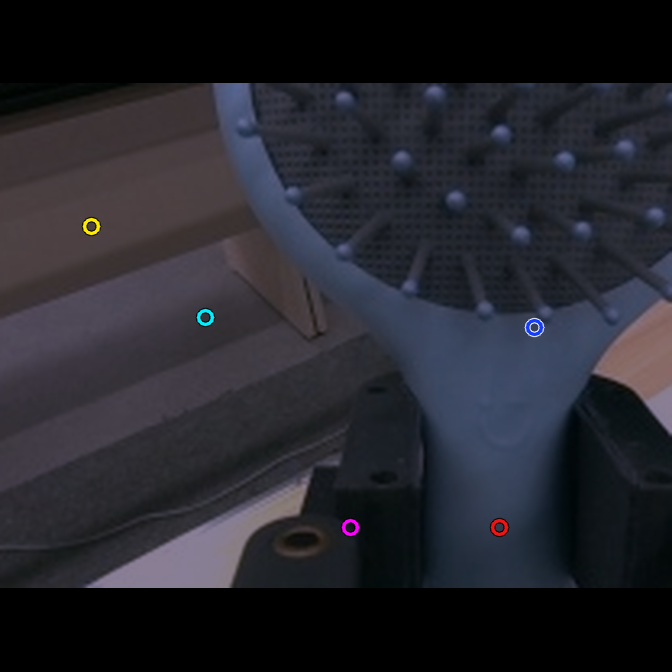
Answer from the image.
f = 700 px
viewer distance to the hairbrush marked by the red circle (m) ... 0.090
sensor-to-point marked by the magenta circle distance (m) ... 0.072
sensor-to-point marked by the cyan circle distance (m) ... 2.134
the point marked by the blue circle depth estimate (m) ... 0.085
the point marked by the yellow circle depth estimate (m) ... 1.551
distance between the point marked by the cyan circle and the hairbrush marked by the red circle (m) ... 2.083
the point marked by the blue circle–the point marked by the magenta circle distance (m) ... 0.034
